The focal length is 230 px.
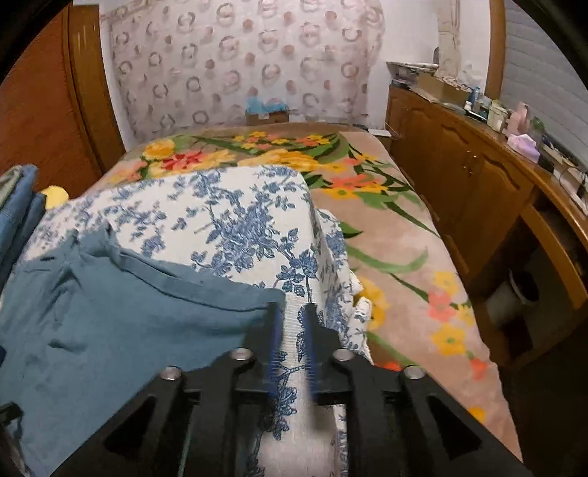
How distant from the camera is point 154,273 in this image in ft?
0.65

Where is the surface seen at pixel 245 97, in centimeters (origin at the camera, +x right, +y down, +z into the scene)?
(-38.8, -115.8, 165.5)

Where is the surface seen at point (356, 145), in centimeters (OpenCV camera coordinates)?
(30.7, -46.4, 108.5)

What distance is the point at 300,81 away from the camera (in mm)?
1582

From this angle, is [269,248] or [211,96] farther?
[211,96]

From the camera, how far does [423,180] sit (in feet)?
4.54

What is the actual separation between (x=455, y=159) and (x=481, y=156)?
208 mm

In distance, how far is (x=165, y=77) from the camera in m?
1.42

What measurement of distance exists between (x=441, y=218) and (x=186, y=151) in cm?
147.7

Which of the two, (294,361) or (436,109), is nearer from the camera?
(294,361)

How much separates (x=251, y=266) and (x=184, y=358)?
10.1cm

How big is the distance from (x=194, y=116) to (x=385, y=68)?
1653 mm

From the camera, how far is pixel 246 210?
10.88 inches

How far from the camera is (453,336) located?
0.39m

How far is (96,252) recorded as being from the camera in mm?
212

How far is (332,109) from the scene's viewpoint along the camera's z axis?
1.73 meters

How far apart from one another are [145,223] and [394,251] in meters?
0.55

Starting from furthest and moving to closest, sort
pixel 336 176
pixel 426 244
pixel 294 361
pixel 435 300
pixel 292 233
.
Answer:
pixel 336 176, pixel 426 244, pixel 435 300, pixel 292 233, pixel 294 361

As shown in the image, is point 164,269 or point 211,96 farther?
point 211,96

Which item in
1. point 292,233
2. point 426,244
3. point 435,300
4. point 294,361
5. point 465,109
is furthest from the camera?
point 465,109

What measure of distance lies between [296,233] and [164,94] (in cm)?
210.0

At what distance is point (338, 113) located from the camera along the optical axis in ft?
5.76

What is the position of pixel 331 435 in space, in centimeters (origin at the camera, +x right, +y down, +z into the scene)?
(2.4, 12.0, 10.7)
